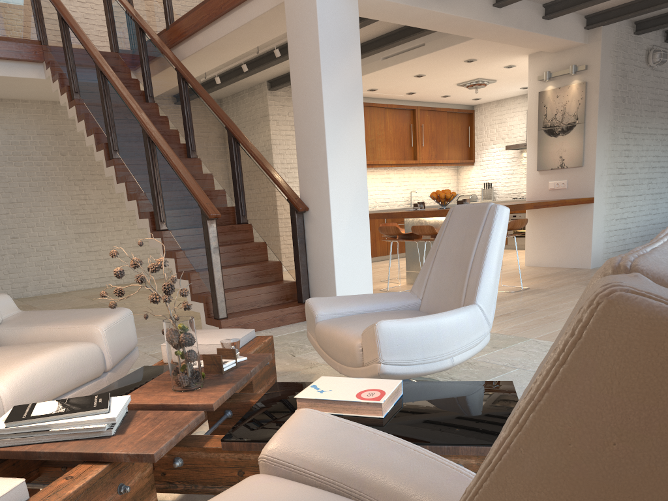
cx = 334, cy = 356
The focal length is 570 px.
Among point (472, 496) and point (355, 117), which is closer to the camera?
point (472, 496)

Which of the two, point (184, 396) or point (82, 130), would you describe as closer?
point (184, 396)

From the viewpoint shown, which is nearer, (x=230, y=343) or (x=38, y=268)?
(x=230, y=343)

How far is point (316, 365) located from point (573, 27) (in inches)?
226

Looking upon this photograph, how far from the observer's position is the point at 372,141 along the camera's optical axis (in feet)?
33.0

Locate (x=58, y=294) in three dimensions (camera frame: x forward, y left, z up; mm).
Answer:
(8886, 4306, 968)

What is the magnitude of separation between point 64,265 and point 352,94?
6161mm

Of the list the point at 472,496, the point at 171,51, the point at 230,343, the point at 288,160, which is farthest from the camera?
the point at 288,160

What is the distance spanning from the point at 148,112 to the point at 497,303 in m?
4.91

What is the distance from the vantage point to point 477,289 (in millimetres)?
2856

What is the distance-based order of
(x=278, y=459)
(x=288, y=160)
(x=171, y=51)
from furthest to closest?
(x=288, y=160)
(x=171, y=51)
(x=278, y=459)

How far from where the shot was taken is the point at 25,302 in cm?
823

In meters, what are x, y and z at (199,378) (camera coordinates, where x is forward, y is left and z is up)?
(2.20, 0.52, -0.08)

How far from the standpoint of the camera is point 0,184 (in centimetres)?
836

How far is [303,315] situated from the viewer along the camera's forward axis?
539cm

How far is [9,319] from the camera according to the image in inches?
137

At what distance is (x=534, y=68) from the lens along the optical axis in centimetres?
757

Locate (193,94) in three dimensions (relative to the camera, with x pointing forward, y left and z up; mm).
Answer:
(6298, 1557, 2897)

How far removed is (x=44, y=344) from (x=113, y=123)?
3.83 m

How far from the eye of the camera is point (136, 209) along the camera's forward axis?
19.1 feet

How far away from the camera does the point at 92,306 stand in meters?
7.36

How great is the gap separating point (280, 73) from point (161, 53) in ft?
7.95

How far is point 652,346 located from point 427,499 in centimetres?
82
